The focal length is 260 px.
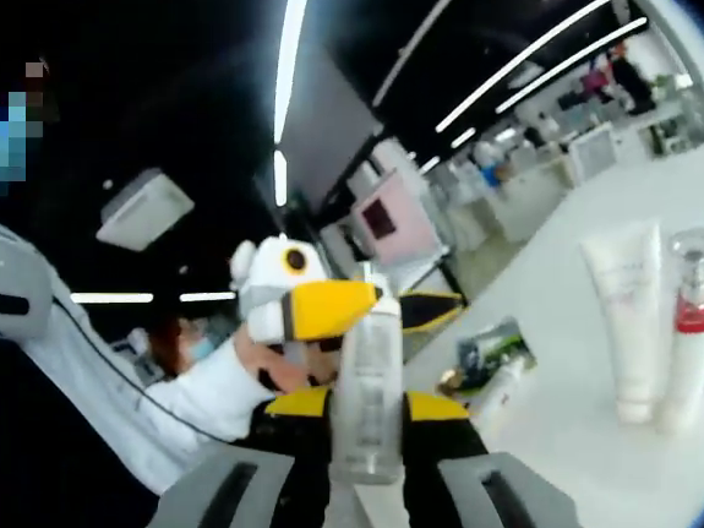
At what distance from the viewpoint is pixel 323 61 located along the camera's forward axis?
1.615ft

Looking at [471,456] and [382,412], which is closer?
[471,456]

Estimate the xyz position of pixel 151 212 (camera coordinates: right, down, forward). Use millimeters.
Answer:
(-1906, -494, 1881)

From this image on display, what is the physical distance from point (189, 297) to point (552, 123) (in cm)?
625.2

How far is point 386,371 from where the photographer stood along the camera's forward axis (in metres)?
0.102

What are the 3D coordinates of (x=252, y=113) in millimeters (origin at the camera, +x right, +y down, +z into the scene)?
(-961, -1425, 2039)

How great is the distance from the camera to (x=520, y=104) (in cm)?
280.4

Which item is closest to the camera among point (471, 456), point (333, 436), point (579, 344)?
point (471, 456)

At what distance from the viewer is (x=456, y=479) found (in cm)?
4.5

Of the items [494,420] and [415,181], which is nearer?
[494,420]

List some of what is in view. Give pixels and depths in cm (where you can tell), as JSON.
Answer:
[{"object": "slim bottle", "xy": [688, 332]}, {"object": "white tube", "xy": [631, 319]}, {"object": "white sleeve", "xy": [195, 412], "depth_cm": 23.4}, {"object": "clear bottle", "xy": [369, 387]}]

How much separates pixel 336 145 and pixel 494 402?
0.635 m

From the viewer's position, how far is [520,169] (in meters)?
2.280

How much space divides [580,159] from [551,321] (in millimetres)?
1456

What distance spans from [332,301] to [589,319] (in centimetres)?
36.6

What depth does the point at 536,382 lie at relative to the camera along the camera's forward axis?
235mm

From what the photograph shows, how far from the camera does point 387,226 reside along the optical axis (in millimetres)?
765

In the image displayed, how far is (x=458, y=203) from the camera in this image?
9.988 ft
